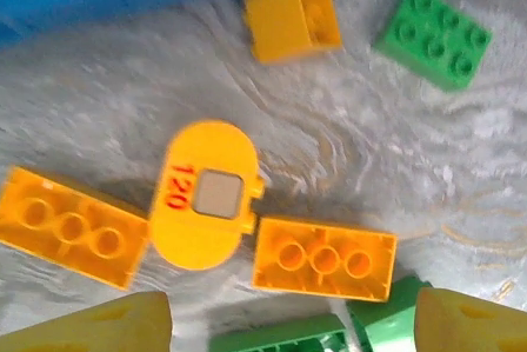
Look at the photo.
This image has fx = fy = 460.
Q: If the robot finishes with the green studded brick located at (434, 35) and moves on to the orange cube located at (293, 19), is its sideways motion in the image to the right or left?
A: Left.
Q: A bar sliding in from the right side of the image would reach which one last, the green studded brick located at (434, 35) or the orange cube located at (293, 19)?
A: The orange cube.
